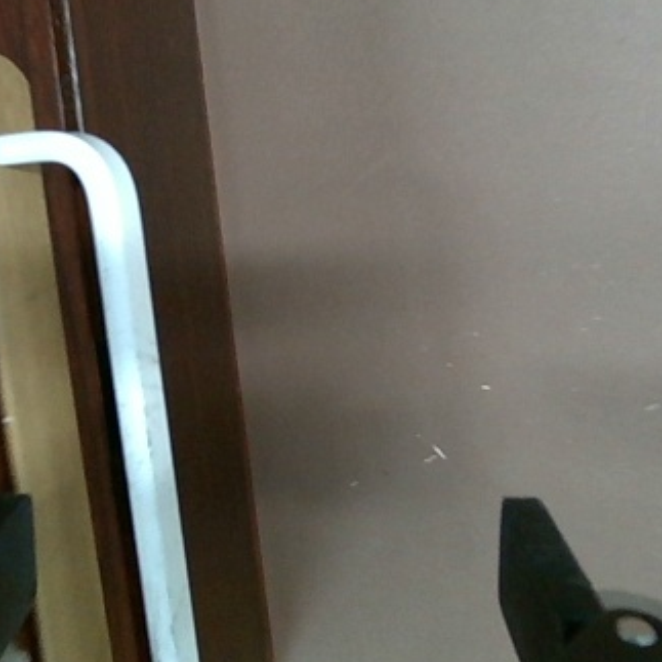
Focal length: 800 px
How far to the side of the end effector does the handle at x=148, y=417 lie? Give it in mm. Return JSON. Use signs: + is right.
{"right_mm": -31}

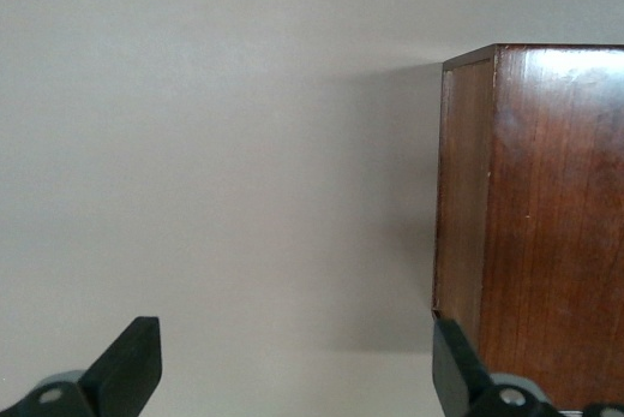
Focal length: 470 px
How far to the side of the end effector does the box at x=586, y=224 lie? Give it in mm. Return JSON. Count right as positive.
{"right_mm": 244}

